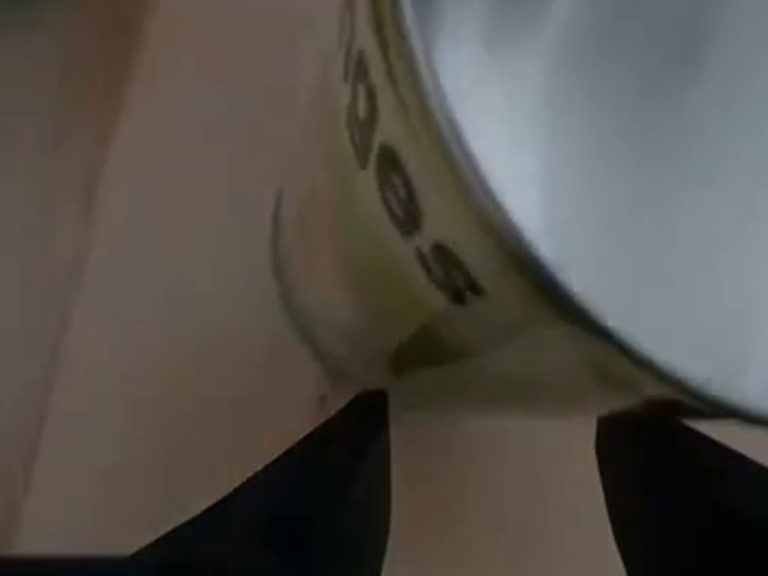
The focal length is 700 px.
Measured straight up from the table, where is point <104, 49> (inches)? 0
